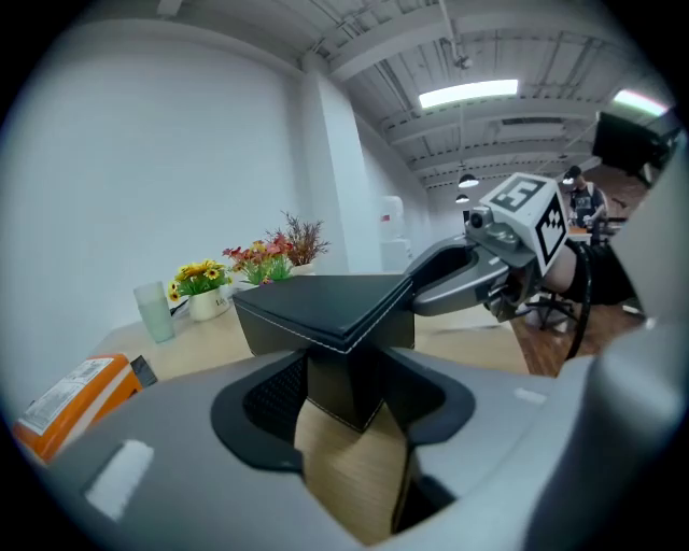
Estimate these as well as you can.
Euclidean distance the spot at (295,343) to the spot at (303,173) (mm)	1355
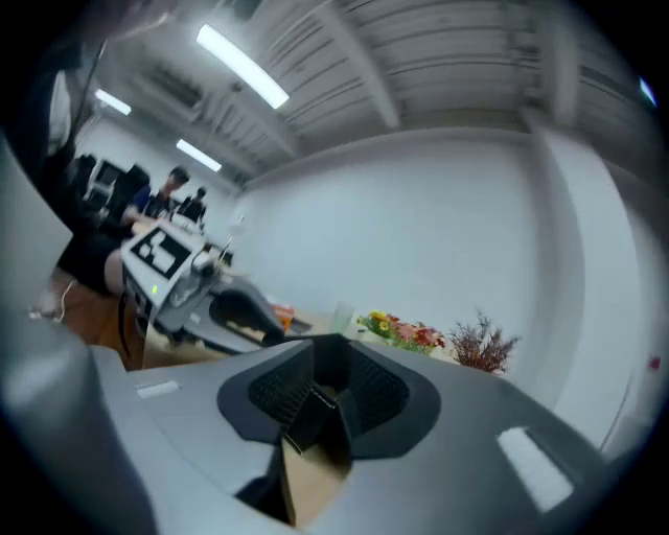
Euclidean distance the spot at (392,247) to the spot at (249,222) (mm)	2583
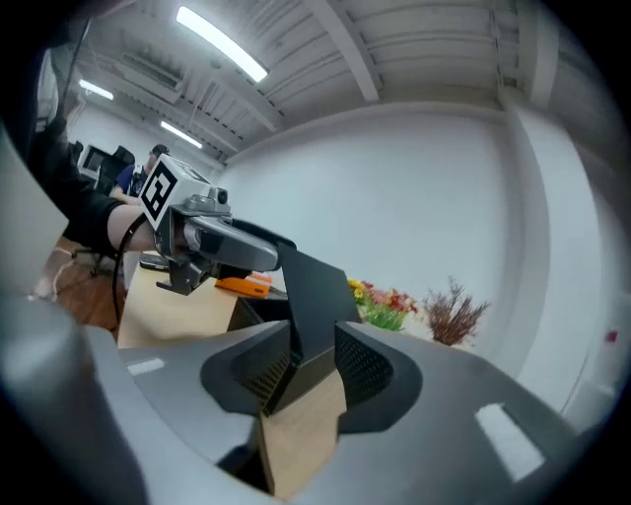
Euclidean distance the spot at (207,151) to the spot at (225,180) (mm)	1060
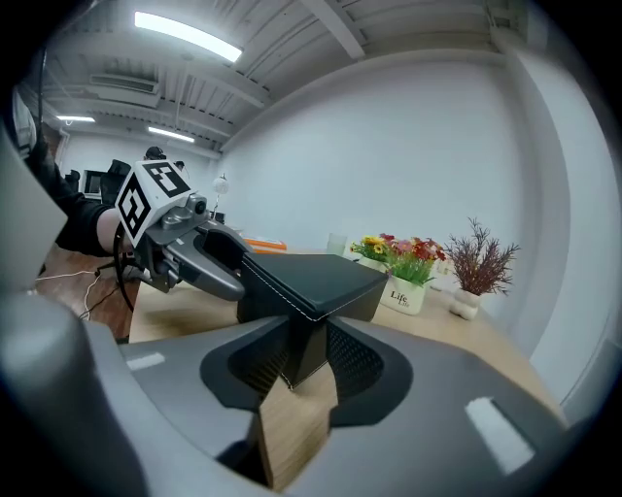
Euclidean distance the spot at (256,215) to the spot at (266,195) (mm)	323
